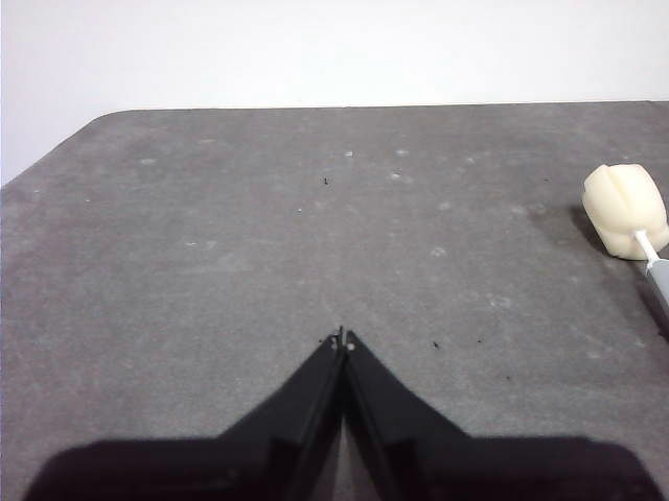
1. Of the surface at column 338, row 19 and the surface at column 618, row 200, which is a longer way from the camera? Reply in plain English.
The surface at column 338, row 19 is further.
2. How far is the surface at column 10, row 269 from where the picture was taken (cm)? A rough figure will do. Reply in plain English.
Close to 37 cm.
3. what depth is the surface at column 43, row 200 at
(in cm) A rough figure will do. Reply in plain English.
I'd estimate 47 cm.
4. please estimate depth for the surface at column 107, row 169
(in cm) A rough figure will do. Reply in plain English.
That's 54 cm.
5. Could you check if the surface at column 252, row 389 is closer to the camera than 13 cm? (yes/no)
No
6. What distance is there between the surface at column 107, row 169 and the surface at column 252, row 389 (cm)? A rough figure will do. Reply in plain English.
About 38 cm apart.
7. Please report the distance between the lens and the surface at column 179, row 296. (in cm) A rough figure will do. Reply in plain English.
Roughly 34 cm.
